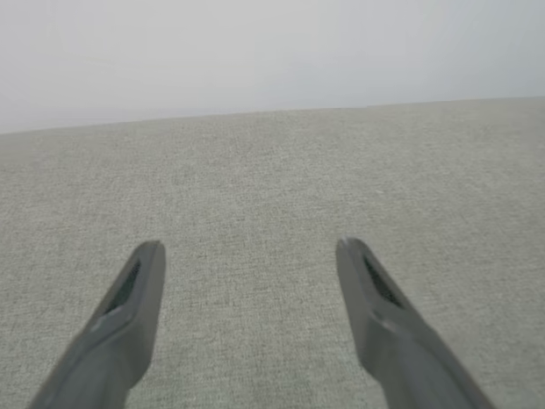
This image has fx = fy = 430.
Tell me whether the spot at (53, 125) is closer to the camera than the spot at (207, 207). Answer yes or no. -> No.
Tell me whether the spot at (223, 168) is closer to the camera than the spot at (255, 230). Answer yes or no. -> No.
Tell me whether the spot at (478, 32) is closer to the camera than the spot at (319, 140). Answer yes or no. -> No.
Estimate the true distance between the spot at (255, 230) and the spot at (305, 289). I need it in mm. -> 55 mm.
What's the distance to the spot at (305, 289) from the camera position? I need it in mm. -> 231 mm.
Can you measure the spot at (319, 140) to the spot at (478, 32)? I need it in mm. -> 410 mm.
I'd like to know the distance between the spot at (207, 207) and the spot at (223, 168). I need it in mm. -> 51 mm.
